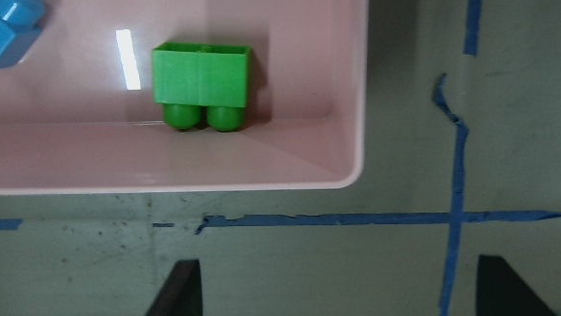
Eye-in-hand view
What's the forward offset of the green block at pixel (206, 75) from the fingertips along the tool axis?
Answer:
approximately 0.156 m
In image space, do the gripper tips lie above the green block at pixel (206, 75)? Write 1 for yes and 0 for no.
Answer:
0
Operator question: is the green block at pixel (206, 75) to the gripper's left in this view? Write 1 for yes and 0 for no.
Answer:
1
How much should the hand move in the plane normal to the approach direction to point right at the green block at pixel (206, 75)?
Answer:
left 0.078 m; up 0.060 m
